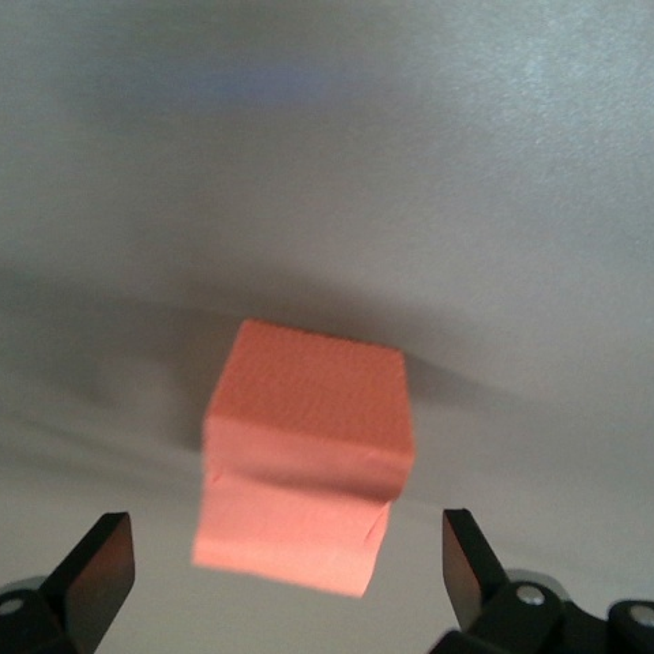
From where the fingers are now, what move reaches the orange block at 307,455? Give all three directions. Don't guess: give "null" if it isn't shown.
0.6 centimetres right / 2.6 centimetres up / 1.4 centimetres back

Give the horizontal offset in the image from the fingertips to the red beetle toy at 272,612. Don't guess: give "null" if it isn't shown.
null

